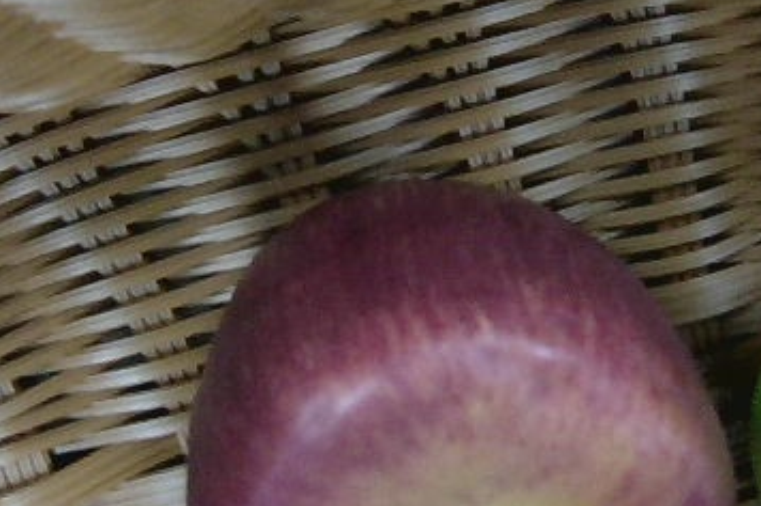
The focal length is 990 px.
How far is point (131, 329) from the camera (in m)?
0.176
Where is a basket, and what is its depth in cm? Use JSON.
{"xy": [118, 54], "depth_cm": 14.3}
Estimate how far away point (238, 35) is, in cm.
15.5
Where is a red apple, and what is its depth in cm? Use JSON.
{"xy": [460, 440], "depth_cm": 11.4}
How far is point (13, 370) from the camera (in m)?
0.172
